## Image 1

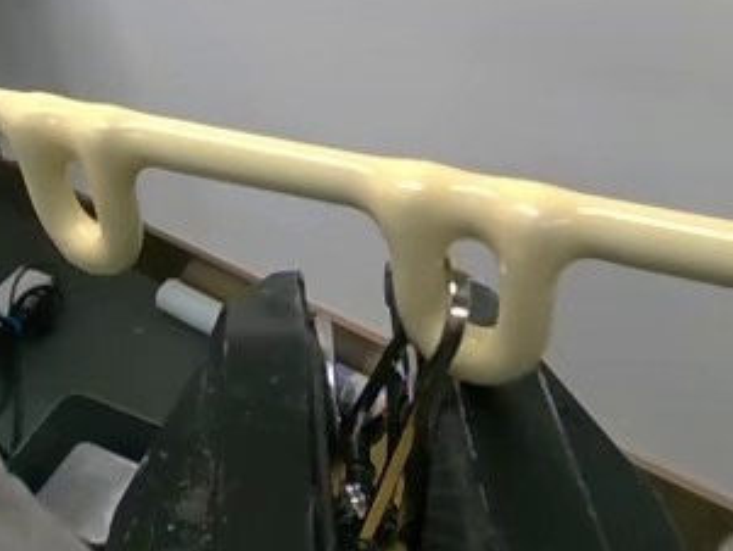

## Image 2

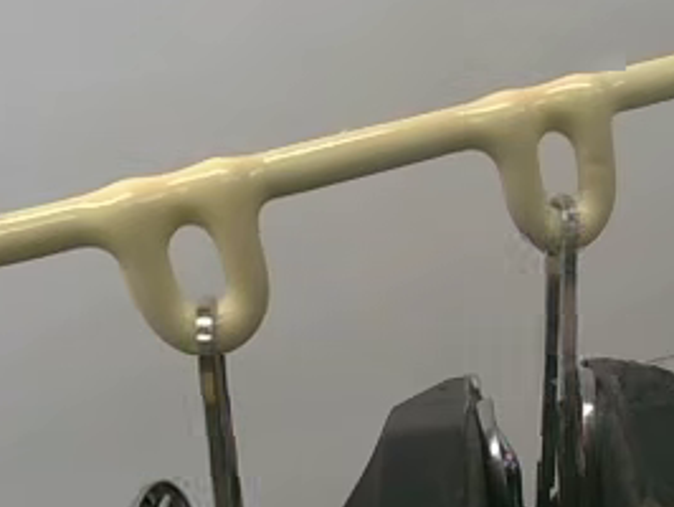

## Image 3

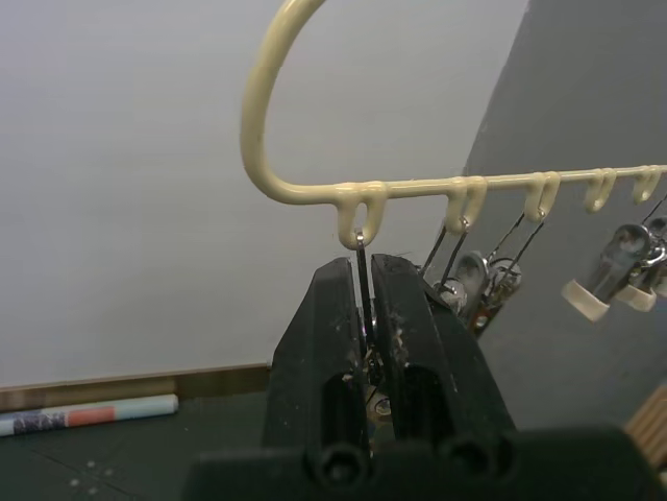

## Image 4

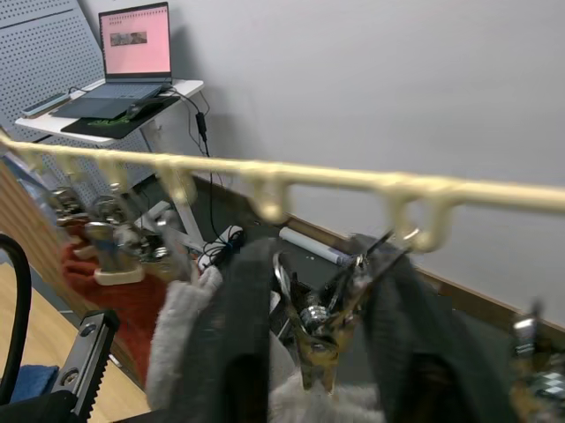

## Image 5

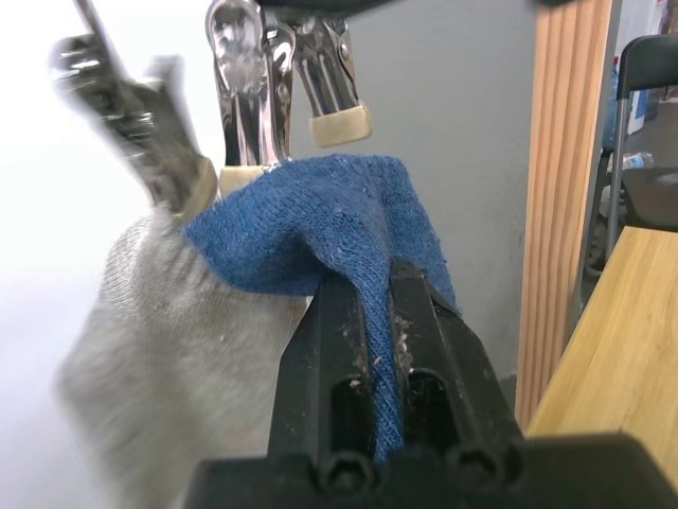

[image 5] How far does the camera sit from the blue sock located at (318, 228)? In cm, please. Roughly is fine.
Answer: Maybe 9 cm.
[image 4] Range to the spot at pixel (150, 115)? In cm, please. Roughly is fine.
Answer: Looks like 93 cm.
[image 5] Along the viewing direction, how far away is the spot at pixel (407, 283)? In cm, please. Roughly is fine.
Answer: About 8 cm.
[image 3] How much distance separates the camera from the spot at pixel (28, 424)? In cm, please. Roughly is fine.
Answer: Estimated at 82 cm.
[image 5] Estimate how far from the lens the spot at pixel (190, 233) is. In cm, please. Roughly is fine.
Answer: The camera is 10 cm from the spot at pixel (190, 233).
